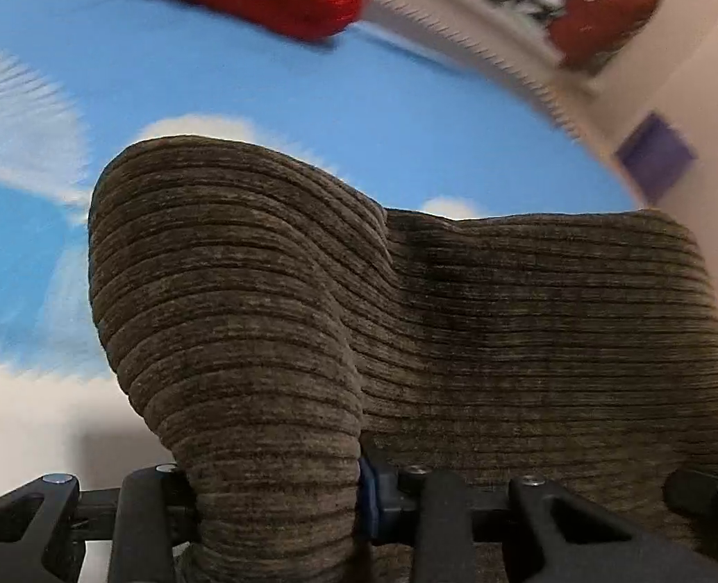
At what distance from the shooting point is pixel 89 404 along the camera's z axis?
0.260 meters

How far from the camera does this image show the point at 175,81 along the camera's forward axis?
0.509 metres

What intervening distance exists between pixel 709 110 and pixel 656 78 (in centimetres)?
20.8

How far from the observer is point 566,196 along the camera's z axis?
0.935 m

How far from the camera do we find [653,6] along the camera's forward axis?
1.182 meters

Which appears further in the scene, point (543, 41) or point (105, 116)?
point (543, 41)

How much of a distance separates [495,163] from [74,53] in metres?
0.658

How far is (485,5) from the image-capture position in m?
1.242

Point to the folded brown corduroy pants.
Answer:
(449, 343)

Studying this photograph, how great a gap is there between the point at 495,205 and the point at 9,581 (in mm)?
734

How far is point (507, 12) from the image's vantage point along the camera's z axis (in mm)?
1333

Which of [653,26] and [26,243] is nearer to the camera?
[26,243]

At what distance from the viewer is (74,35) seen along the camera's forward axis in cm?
47.5

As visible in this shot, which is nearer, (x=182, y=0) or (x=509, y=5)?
(x=182, y=0)

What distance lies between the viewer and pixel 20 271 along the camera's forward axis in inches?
11.13

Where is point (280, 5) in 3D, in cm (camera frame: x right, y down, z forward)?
(-10.9, -44.1, 69.2)

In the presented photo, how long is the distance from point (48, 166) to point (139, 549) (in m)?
0.382

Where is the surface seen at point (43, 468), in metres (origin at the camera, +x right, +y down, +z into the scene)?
(-0.166, 0.094, 0.223)
